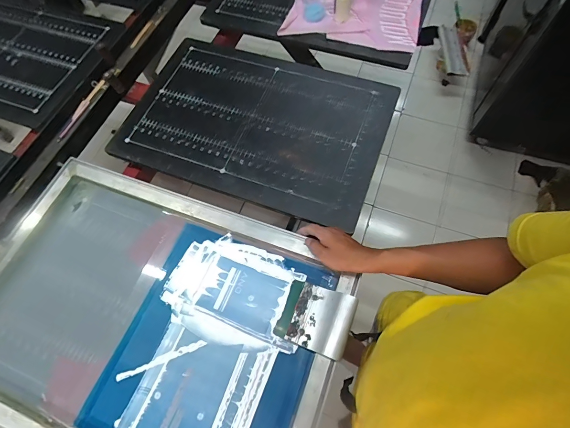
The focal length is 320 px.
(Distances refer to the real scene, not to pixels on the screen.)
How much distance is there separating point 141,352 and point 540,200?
60.10 inches

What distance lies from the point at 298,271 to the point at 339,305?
10.7cm

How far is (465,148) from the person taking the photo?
1.502 metres

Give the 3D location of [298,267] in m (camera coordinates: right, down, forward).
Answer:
(0.025, 0.100, 0.599)

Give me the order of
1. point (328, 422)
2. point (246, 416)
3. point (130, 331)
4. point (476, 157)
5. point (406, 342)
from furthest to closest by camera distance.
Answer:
point (476, 157)
point (328, 422)
point (130, 331)
point (246, 416)
point (406, 342)

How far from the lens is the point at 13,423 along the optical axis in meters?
0.494

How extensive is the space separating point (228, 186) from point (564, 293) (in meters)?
0.564

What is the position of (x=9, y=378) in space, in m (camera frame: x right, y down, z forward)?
(-0.469, 0.279, 0.545)

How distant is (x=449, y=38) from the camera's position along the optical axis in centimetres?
159.6

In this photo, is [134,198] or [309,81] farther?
[309,81]

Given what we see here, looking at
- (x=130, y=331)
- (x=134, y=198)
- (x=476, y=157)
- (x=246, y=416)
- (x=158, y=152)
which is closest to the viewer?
(x=246, y=416)

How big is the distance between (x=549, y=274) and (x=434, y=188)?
4.156 ft

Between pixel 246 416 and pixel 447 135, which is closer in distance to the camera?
pixel 246 416

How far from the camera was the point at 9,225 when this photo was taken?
0.643 meters

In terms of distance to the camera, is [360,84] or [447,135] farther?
[447,135]

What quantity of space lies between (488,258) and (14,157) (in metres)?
0.978

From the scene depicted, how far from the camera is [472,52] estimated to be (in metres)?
1.633

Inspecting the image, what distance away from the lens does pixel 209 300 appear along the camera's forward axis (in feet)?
1.919

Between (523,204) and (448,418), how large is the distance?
1340 millimetres

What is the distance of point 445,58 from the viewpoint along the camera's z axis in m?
1.627

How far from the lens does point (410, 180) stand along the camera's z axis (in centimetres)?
150.2

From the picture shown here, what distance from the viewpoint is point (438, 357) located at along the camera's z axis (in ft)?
1.029

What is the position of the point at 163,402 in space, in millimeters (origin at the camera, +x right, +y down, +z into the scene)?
(-199, 307, 523)
